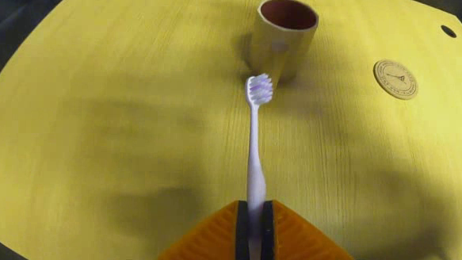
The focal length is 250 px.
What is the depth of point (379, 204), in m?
0.252
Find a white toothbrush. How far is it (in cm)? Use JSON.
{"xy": [253, 95], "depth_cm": 18.2}
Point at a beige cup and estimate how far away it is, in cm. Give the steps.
Location: (285, 18)
Edge pixels: (253, 30), (306, 51)
Size in the image = √((306 − 253)² + (51 − 30)²) = 57 px
Physical size ≈ 7.1 cm
Depth = focal length × physical size ÷ size in the image = 250 × 7.1 ÷ 57 = 31.1 cm
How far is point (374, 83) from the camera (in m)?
0.377
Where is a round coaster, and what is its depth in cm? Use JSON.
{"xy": [395, 78], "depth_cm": 38.9}
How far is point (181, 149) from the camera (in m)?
0.268
